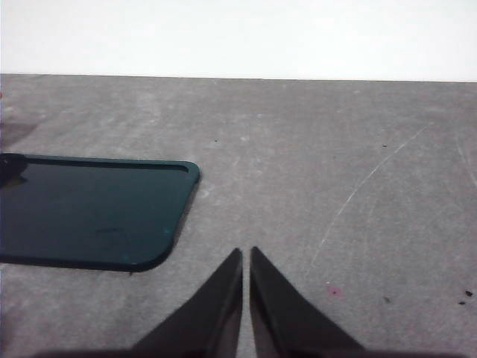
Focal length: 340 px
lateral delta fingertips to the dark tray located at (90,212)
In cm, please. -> Left 14.9 centimeters.
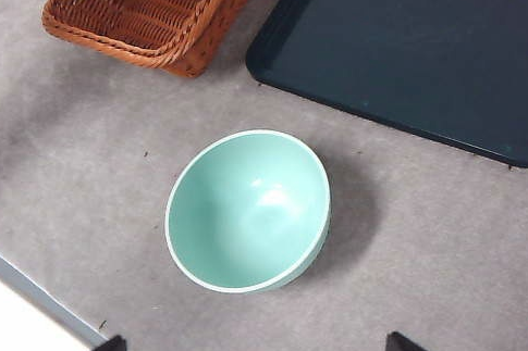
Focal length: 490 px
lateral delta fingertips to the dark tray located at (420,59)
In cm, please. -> Right 12.8 centimeters.
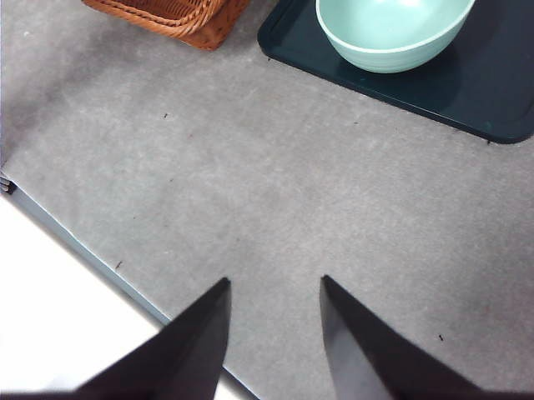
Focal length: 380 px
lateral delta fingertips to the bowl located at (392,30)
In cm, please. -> Right 10.7 centimeters.
